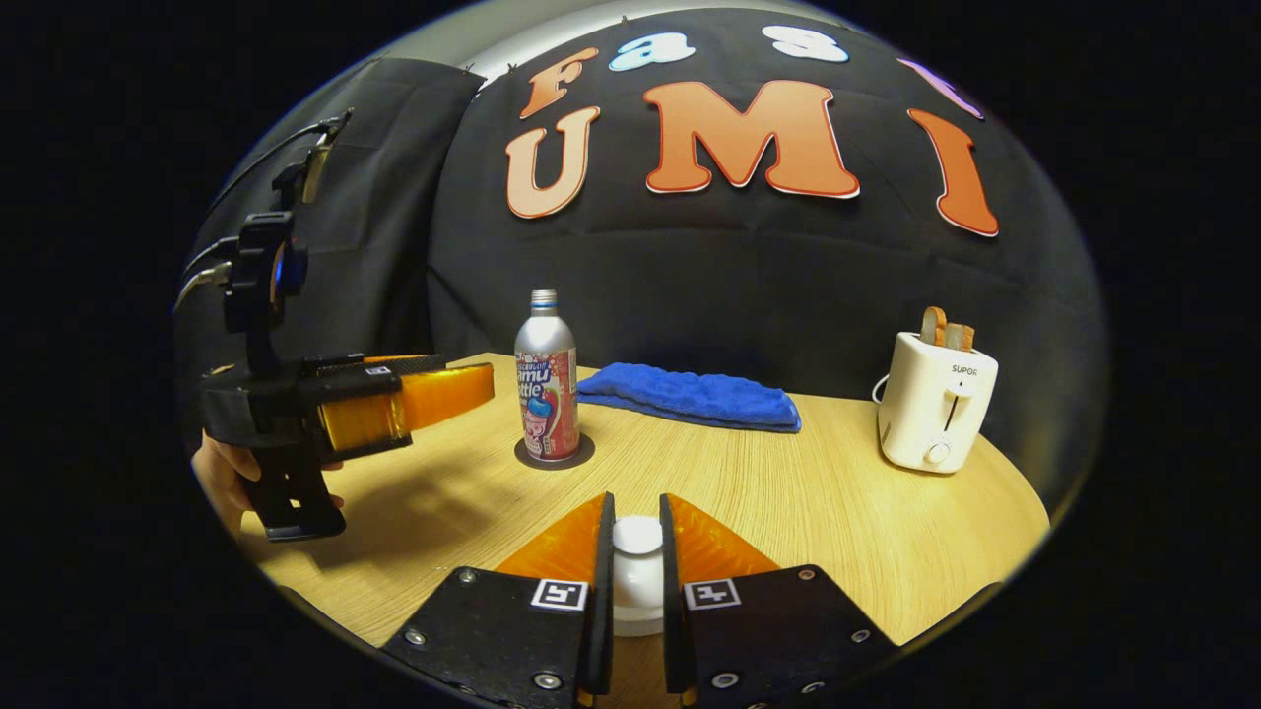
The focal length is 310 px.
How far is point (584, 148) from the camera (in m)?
0.526
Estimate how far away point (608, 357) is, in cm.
65.0
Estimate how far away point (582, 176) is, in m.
0.548
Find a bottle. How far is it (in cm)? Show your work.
Position in the image: (545, 348)
Edges: (518, 376), (577, 372)
Size in the image = √((577 − 518)² + (376 − 372)²) = 59 px
Real size ≈ 5.8 cm
Distance = focal length × real size ÷ size in the image = 310 × 5.8 ÷ 59 = 30.5 cm
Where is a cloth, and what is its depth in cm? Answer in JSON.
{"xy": [711, 400], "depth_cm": 45.5}
